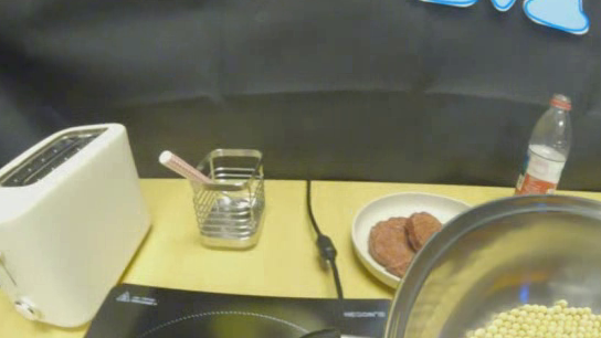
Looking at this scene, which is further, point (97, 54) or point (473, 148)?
point (473, 148)

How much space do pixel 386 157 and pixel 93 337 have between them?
53.4 cm

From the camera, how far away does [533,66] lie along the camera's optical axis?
50.4 cm

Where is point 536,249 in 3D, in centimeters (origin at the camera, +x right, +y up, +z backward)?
(17.5, -6.3, -21.4)

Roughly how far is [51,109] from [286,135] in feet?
1.479

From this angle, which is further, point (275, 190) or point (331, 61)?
point (275, 190)

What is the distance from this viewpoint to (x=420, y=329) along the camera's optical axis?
0.168 metres

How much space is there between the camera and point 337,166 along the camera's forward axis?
0.621 metres

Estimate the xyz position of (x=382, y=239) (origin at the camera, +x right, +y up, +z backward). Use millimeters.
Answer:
(107, -103, -443)

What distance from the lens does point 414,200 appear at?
1.694ft

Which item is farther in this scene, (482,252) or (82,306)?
(82,306)

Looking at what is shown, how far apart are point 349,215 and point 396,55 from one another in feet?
0.970

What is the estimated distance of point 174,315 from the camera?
27.0 centimetres

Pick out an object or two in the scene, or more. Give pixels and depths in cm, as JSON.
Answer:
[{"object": "white plate", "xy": [371, 212], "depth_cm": 48.9}]

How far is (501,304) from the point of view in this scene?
0.685 ft

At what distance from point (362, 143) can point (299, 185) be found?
0.447ft

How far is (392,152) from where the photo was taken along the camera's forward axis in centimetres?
60.5

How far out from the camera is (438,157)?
60.4 centimetres
